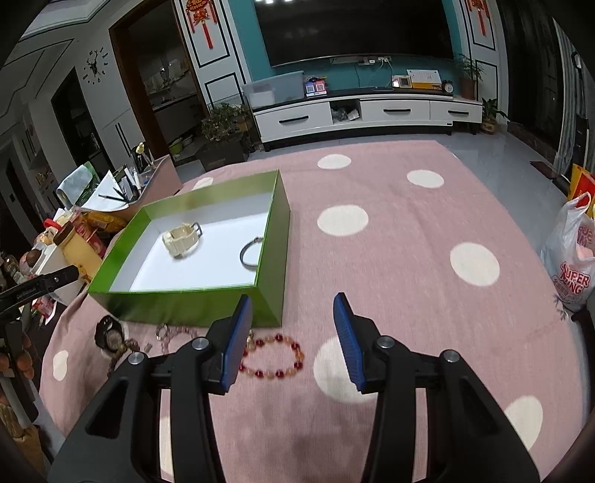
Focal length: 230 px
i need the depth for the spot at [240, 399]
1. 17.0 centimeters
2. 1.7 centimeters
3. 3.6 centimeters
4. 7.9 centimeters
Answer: 1
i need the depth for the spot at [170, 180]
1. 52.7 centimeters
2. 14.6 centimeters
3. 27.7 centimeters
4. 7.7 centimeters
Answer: 1
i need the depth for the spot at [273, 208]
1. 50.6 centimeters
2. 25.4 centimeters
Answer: 2
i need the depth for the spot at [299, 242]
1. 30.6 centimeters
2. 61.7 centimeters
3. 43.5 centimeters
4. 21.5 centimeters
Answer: 1
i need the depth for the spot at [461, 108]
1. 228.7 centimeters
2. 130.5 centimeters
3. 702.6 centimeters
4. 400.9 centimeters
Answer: 2
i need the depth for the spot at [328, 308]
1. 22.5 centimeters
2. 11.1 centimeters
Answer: 1
